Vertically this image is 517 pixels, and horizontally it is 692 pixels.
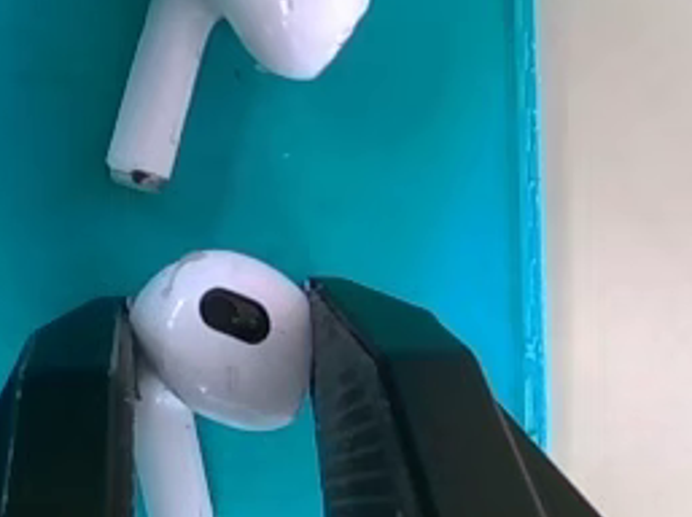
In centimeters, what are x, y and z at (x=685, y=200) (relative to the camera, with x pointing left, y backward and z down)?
(-4.0, -13.5, -0.7)

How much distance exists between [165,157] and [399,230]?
0.029 metres

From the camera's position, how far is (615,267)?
134mm

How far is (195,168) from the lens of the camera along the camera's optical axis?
0.392ft

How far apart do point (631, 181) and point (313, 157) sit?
39mm

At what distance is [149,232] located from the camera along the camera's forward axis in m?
0.119

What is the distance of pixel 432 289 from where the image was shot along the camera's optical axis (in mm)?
126

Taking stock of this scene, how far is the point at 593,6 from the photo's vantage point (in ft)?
0.426

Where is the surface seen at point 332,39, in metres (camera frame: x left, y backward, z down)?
(0.002, -0.104, -0.021)

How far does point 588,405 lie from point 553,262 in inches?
0.71

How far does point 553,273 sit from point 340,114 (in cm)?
3.2

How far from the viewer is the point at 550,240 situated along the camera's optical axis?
130 mm

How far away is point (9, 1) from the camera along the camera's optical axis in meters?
0.116

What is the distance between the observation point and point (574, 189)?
13.1 cm

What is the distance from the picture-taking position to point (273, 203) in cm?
12.1

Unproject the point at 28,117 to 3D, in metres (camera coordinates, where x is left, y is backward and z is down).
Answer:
(0.036, -0.117, -0.016)

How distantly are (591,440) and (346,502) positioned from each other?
0.190 ft
